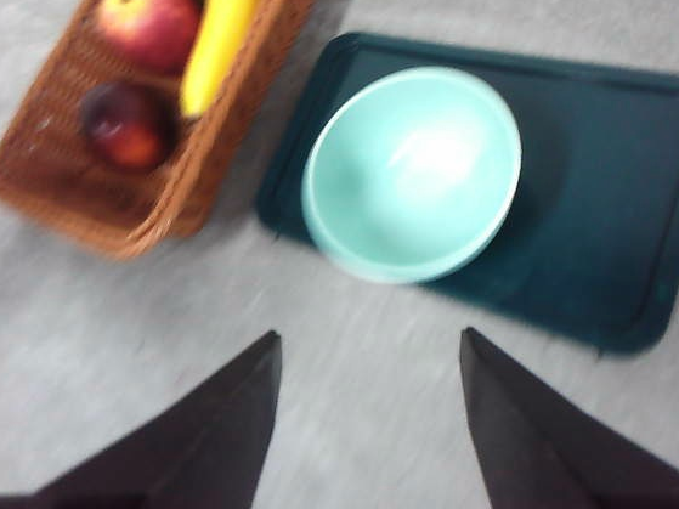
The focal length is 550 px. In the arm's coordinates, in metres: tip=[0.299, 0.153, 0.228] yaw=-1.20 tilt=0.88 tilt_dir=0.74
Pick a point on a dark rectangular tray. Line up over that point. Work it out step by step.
Dark rectangular tray: pixel (626, 169)
Where the gripper would land: (518, 417)
Offset right in the image ≈ 0.074 m
Offset up in the image ≈ 0.131 m
Image right, in the arm's axes = (cos(yaw), sin(yaw)) = (cos(-1.20), sin(-1.20)) = (0.362, -0.932)
Image up, in the arm's axes = (-sin(yaw), cos(yaw)) = (0.932, 0.362)
Move = offset right × image right + offset up × image up = 0.074 × (0.362, -0.932) + 0.131 × (0.932, 0.362) = (0.149, -0.022) m
New position = tip + move = (0.299, 0.153) + (0.149, -0.022) = (0.448, 0.131) m
Distance to move = √(0.149² + (-0.022)²) = 0.151 m
Lined up already (within 0.02 m)? 0.151 ≥ 0.02, so no
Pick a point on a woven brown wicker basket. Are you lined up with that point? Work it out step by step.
Woven brown wicker basket: pixel (55, 175)
Where the gripper would land: (518, 417)
Offset right in the image ≈ -0.348 m
Offset up in the image ≈ 0.192 m
Image right, in the arm's axes = (cos(yaw), sin(yaw)) = (cos(-1.20), sin(-1.20)) = (0.362, -0.932)
Image up, in the arm's axes = (-sin(yaw), cos(yaw)) = (0.932, 0.362)
Move = offset right × image right + offset up × image up = -0.348 × (0.362, -0.932) + 0.192 × (0.932, 0.362) = (0.053, 0.394) m
New position = tip + move = (0.299, 0.153) + (0.053, 0.394) = (0.352, 0.547) m
Distance to move = √(0.053² + 0.394²) = 0.398 m
Lined up (within 0.02 m)? 0.398 ≥ 0.02, so no
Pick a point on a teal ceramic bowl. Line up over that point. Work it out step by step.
Teal ceramic bowl: pixel (409, 173)
Where the gripper would land: (518, 417)
Offset right in the image ≈ -0.051 m
Offset up in the image ≈ 0.150 m
Image right, in the arm's axes = (cos(yaw), sin(yaw)) = (cos(-1.20), sin(-1.20)) = (0.362, -0.932)
Image up, in the arm's axes = (-sin(yaw), cos(yaw)) = (0.932, 0.362)
Move = offset right × image right + offset up × image up = -0.051 × (0.362, -0.932) + 0.150 × (0.932, 0.362) = (0.121, 0.102) m
New position = tip + move = (0.299, 0.153) + (0.121, 0.102) = (0.420, 0.255) m
Distance to move = √(0.121² + 0.102²) = 0.158 m
Lined up already (within 0.02 m)? 0.158 ≥ 0.02, so no
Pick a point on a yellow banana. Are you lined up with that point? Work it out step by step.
Yellow banana: pixel (221, 11)
Where the gripper would land: (518, 417)
Offset right in the image ≈ -0.166 m
Offset up in the image ≈ 0.268 m
Image right, in the arm's axes = (cos(yaw), sin(yaw)) = (cos(-1.20), sin(-1.20)) = (0.362, -0.932)
Image up, in the arm's axes = (-sin(yaw), cos(yaw)) = (0.932, 0.362)
Move = offset right × image right + offset up × image up = -0.166 × (0.362, -0.932) + 0.268 × (0.932, 0.362) = (0.190, 0.252) m
New position = tip + move = (0.299, 0.153) + (0.190, 0.252) = (0.489, 0.405) m
Distance to move = √(0.190² + 0.252²) = 0.316 m
Lined up (within 0.02 m)? 0.316 ≥ 0.02, so no
